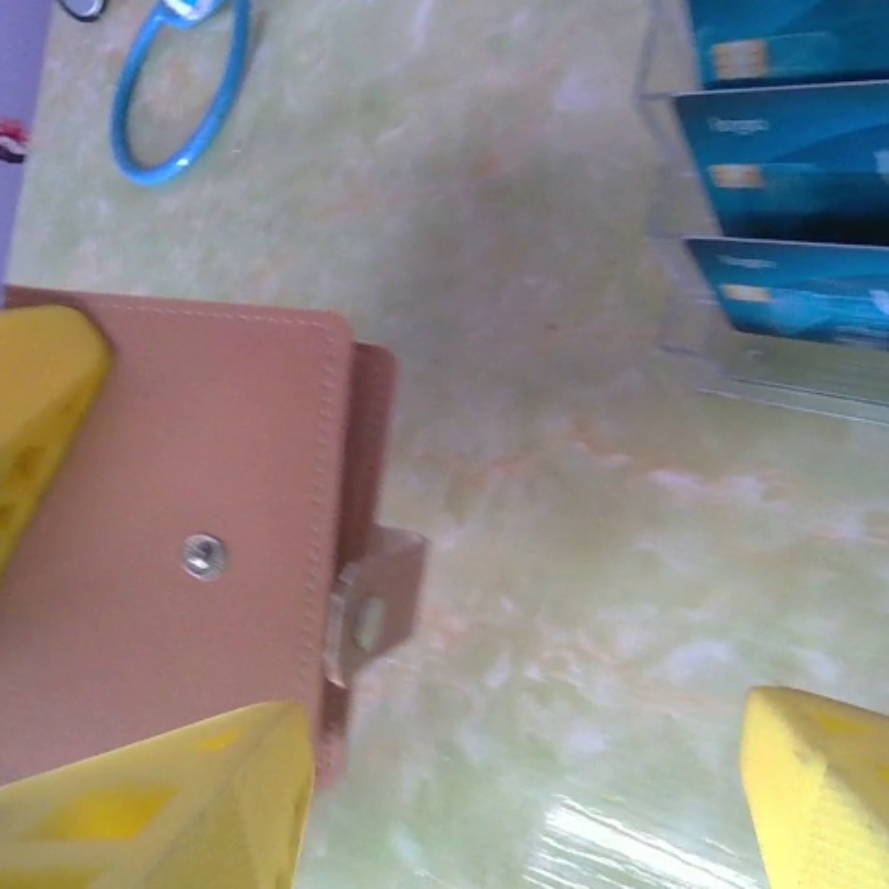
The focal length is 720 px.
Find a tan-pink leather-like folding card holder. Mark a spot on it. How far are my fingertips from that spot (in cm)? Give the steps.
Where the fingertips would meet: at (524, 728), depth ~ 9.3 cm
Tan-pink leather-like folding card holder: at (202, 569), depth ~ 14.1 cm
Forward = object depth - fingertip depth = 14.1 - 9.3 = 4.8 cm
Right of the fingertips ~ -6.2 cm
Down from the fingertips ~ -1.2 cm
Total distance = sqrt(forward**2 + right**2 + down**2) = sqrt(4.8**2 + (-6.2)**2 + (-1.2)**2) = 7.9 cm
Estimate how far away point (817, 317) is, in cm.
19.1
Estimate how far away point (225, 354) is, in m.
0.143
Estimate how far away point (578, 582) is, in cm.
24.2
